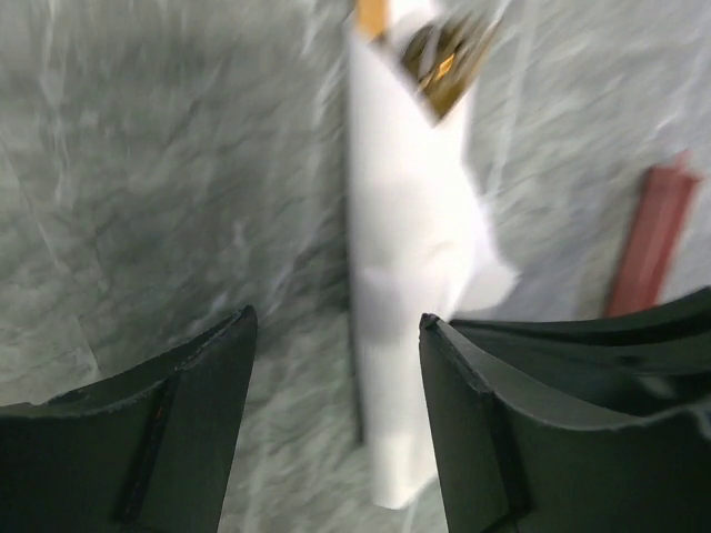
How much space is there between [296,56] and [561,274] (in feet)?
0.73

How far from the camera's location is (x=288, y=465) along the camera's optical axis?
186 millimetres

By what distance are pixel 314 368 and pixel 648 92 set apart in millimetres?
289

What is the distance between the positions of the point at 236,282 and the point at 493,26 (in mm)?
155

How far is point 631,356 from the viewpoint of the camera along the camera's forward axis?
17.2 cm

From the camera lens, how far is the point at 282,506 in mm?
191

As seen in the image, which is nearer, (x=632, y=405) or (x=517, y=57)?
(x=632, y=405)

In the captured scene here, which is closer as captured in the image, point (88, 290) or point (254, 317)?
point (88, 290)

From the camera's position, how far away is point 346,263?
0.574 ft

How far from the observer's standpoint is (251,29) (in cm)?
12.9

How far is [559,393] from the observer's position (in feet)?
0.27

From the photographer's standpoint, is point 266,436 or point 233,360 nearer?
point 233,360

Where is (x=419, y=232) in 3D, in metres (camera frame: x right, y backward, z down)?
(0.026, -0.176, -0.015)

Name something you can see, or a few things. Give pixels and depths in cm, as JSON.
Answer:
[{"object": "tray", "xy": [651, 239], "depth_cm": 31.5}, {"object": "napkin", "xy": [400, 257], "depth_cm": 17.4}]

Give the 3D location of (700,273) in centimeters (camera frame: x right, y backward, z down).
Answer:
(38.5, -47.8, 0.5)

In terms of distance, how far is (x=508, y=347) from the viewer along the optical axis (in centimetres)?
19.3

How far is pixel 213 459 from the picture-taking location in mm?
108
